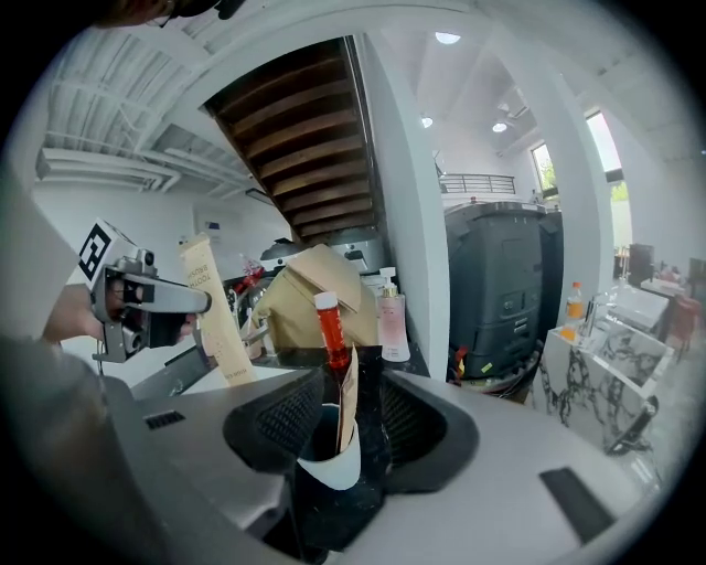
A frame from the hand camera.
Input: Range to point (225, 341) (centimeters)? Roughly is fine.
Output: 17 centimeters
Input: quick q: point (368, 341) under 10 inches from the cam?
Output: no
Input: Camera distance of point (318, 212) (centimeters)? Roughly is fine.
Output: 214 centimeters
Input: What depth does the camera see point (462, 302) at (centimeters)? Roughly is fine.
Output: 79 centimeters
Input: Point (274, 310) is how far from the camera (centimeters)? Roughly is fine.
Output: 56 centimeters
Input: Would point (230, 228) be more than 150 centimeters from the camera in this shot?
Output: yes
